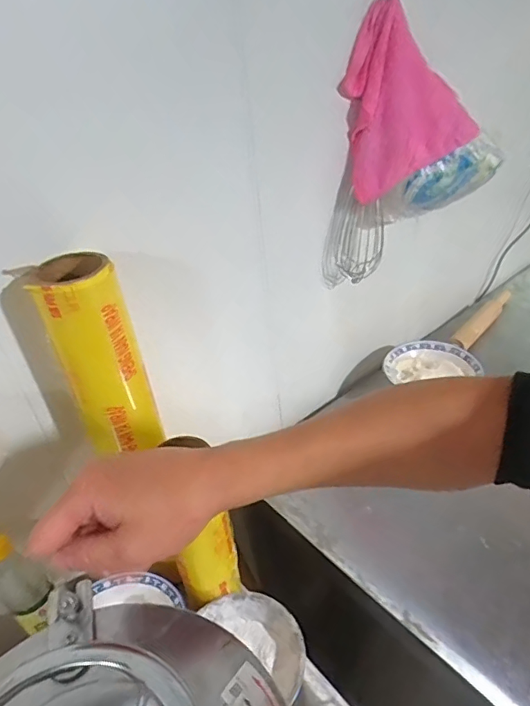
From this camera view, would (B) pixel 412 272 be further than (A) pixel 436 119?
Yes

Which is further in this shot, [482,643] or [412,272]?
[412,272]

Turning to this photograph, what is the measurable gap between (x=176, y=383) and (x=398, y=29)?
0.589 m

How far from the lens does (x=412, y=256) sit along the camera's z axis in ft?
3.561

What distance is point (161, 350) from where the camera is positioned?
2.532ft

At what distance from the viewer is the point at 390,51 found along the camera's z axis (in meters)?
0.687

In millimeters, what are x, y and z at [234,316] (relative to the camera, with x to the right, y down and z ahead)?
(-52, -61, 844)

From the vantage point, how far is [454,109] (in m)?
0.753

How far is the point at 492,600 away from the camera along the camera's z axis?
2.287 feet

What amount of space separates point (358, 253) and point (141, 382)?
17.90 inches

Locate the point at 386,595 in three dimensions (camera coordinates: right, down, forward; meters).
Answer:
(0.175, 0.350, 0.707)

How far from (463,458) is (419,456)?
1.35 inches

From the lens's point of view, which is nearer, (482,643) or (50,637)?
(50,637)

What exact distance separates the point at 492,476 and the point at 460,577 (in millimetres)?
457

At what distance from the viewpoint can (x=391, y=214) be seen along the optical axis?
2.850 feet

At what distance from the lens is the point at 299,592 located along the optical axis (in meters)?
0.969

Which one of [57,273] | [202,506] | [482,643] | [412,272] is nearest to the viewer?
[202,506]

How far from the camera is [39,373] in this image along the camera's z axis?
24.60 inches

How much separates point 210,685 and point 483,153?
0.835m

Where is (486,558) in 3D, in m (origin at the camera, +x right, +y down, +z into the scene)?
(0.332, 0.309, 0.733)

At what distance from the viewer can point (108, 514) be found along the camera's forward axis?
0.301 m

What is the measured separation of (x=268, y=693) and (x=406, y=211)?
75.6 centimetres

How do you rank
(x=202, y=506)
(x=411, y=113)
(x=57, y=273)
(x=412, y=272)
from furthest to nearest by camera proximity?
(x=412, y=272), (x=411, y=113), (x=57, y=273), (x=202, y=506)
